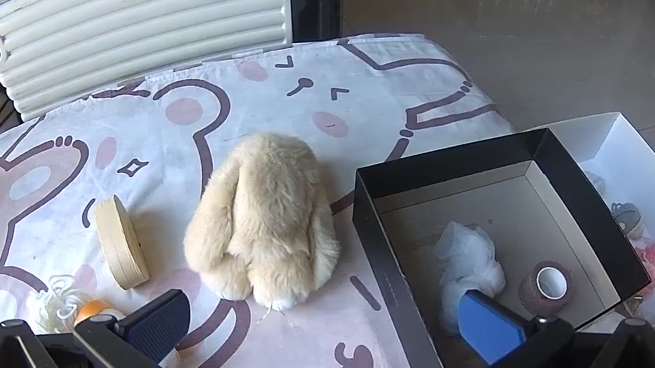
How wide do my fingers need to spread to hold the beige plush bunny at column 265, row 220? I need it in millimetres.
It measures about 118 mm.

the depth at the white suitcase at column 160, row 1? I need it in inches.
Roughly 17.1 in.

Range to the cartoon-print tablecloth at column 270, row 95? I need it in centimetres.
It's about 48.2 cm away.

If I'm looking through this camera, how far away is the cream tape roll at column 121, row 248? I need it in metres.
I'd say 0.309 m.

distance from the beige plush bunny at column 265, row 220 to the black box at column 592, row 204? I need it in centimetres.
Straight line: 28.5 cm.

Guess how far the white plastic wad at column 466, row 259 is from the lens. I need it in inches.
It's about 12.1 in away.

